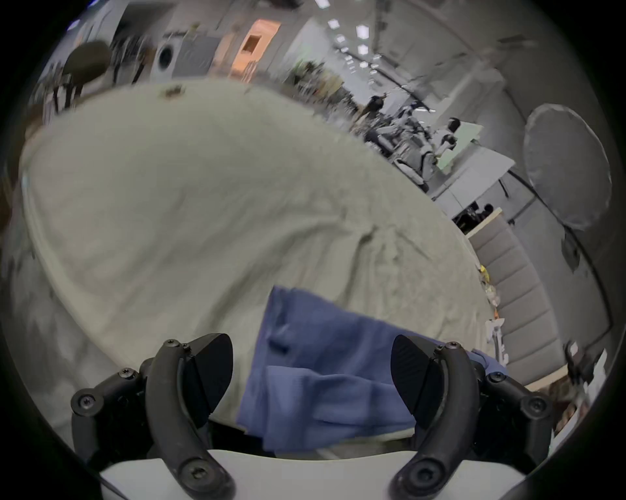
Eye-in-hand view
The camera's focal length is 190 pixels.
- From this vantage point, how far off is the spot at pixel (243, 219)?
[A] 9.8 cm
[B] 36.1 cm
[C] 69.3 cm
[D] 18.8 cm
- [D]
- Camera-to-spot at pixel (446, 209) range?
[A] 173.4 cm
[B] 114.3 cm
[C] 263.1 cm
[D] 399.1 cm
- [C]
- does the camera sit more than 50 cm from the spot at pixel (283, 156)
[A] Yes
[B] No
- [B]
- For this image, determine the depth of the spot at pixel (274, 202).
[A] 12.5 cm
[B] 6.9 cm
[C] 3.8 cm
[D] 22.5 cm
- [D]
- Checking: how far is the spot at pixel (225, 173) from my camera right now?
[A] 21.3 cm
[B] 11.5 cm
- [A]
